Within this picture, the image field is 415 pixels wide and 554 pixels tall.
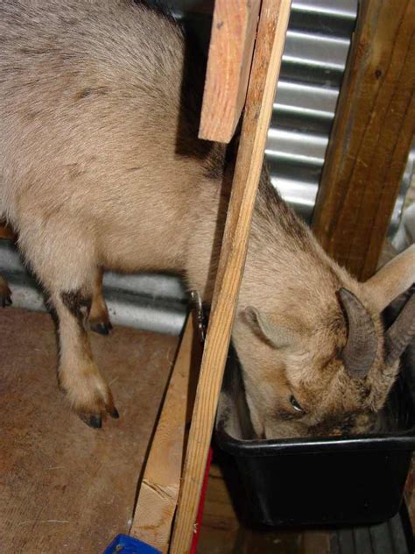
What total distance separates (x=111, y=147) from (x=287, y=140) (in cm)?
138

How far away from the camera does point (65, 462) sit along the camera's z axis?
284 cm

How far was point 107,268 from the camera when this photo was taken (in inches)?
127

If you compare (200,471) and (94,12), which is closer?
(200,471)

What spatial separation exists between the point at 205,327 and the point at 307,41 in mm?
1703

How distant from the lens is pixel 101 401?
3117 millimetres

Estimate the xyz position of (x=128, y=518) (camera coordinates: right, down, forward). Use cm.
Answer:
(-34, 104, 264)

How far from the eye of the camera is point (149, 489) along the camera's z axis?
96.4 inches

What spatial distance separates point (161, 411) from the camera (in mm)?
2893

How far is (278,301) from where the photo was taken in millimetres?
2545

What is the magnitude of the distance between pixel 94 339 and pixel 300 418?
4.98 feet

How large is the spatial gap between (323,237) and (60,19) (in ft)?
5.69

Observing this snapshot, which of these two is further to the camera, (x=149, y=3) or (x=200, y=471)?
(x=149, y=3)

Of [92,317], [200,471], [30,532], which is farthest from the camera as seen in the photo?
[92,317]

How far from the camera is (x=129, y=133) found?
2600 millimetres

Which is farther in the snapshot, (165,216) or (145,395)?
(145,395)

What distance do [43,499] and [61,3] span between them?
7.22 feet

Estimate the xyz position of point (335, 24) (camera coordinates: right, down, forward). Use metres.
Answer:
(0.69, -1.35, 3.30)

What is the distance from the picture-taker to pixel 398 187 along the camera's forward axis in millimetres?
3150

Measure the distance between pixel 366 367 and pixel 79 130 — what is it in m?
1.52

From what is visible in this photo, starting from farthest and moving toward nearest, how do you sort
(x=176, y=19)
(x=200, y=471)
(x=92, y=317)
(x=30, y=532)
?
(x=92, y=317) > (x=176, y=19) > (x=30, y=532) > (x=200, y=471)

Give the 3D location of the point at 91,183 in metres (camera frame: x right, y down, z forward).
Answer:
(-0.50, -0.40, 2.64)

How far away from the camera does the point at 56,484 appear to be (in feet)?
8.95
